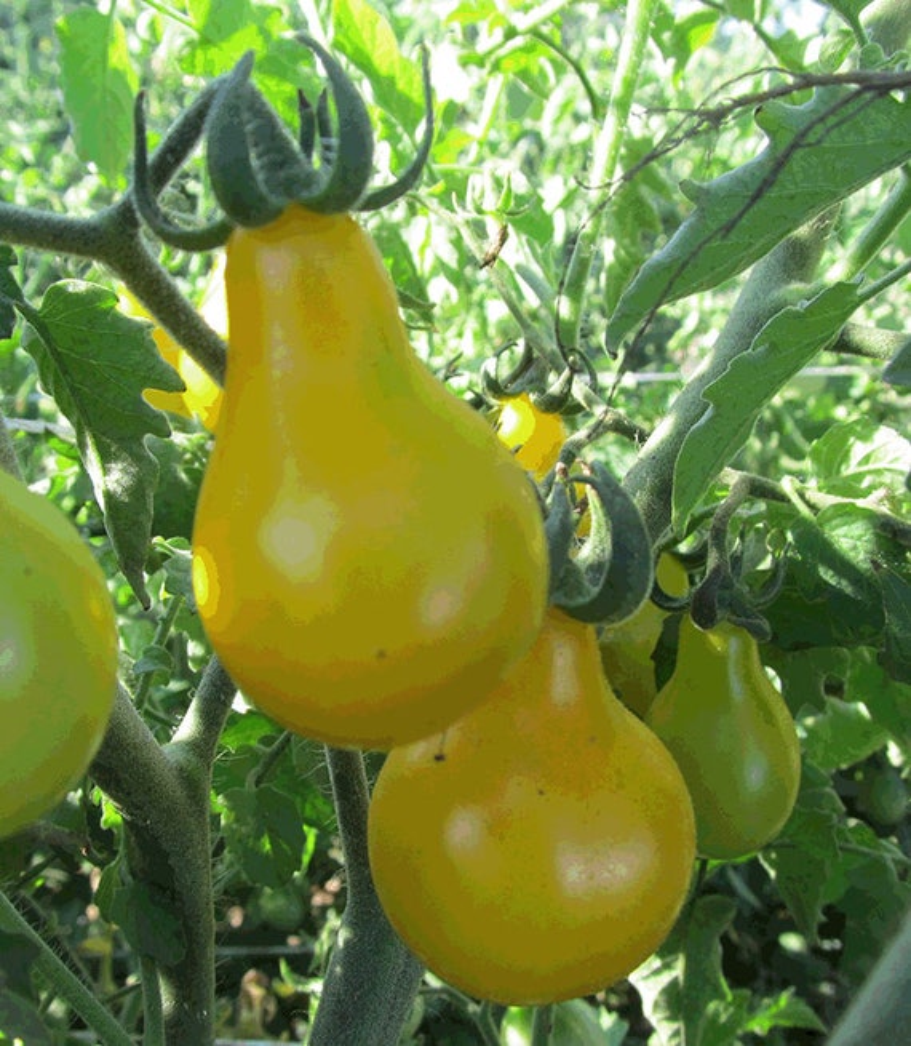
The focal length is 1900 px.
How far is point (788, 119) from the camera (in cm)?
22.9
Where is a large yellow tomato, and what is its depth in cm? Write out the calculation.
Pixel: (357, 503)
Endpoints: (290, 210), (409, 738)
Apparent size = √((409 - 290)² + (738 - 210)²) = 541 px
Real size ≈ 5.5 cm
Distance from the camera = focal length · real size / apparent size = 1900 · 5.5 / 541 = 19.3 cm
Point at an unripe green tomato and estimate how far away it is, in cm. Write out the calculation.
Pixel: (729, 739)
Endpoints: (688, 614), (751, 851)
Apparent size = √((751 - 688)² + (851 - 614)²) = 245 px
Real size ≈ 3.4 cm
Distance from the camera = focal length · real size / apparent size = 1900 · 3.4 / 245 = 26.4 cm
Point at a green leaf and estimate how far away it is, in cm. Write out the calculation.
Pixel: (107, 405)
Endpoints: (75, 280), (146, 603)
Apparent size = √((146 - 75)² + (603 - 280)²) = 331 px
Real size ≈ 4.3 cm
Distance from the camera = focal length · real size / apparent size = 1900 · 4.3 / 331 = 24.7 cm
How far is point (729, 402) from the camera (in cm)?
23.2
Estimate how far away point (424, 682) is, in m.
0.19
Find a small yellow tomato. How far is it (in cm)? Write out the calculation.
Pixel: (531, 434)
Endpoints: (507, 399), (552, 467)
Apparent size = √((552 - 507)² + (467 - 399)²) = 82 px
Real size ≈ 1.3 cm
Distance from the camera = focal length · real size / apparent size = 1900 · 1.3 / 82 = 30.1 cm
